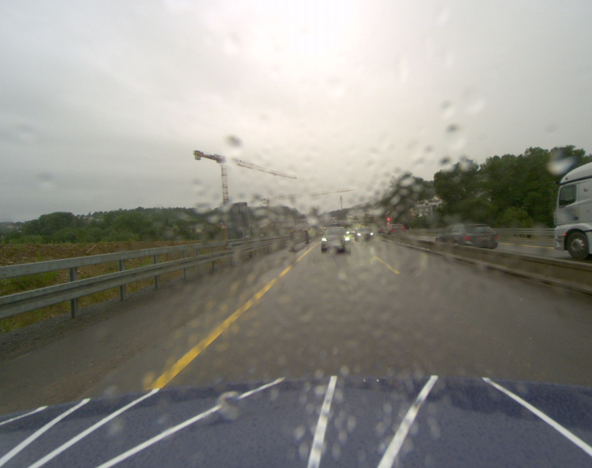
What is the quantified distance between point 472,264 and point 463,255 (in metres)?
0.94

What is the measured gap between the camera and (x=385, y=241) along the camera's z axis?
90.1ft

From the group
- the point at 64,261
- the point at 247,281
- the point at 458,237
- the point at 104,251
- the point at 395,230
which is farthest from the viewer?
the point at 395,230

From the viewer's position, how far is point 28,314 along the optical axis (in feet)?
17.0

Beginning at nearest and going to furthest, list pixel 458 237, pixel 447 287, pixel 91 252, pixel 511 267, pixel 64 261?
pixel 447 287
pixel 511 267
pixel 458 237
pixel 64 261
pixel 91 252

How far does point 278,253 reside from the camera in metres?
20.0

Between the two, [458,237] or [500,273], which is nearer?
[500,273]

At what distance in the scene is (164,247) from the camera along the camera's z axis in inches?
912

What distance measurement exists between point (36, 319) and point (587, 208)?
15.1 meters

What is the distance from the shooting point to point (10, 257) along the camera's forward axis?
13.3 metres

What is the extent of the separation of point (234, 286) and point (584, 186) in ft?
41.4

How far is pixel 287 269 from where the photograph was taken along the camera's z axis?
39.0ft

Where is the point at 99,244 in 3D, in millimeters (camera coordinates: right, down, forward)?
(-10907, 591, 18528)

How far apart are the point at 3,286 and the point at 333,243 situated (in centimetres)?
1365

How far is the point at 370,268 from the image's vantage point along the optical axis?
1084cm

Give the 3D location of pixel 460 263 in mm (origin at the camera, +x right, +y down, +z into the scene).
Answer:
(6468, 1147, 10806)

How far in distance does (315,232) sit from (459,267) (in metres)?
39.5

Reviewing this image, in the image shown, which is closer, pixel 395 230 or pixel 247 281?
pixel 247 281

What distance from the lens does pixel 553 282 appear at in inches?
237

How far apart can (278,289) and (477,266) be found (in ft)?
22.1

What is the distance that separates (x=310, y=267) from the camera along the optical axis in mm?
12133

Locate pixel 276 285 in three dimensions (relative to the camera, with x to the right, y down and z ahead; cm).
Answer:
(-49, 149, 880)

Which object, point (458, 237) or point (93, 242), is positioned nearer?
point (458, 237)
